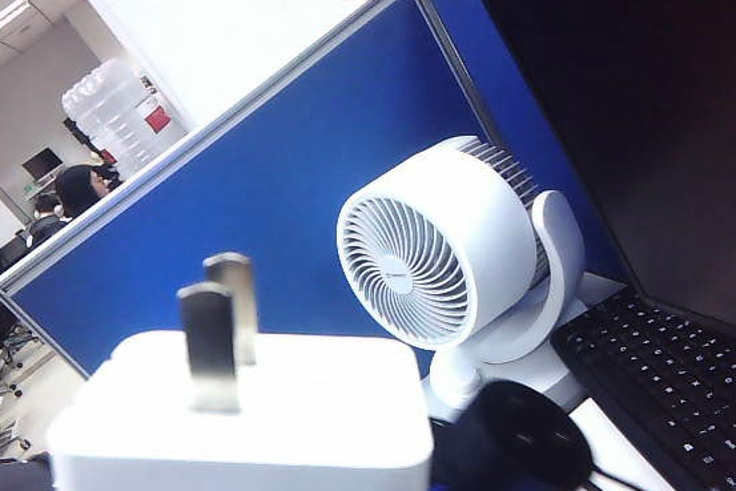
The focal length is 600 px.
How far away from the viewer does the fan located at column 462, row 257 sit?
About 54 centimetres
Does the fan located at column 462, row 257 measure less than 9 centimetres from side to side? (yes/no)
No
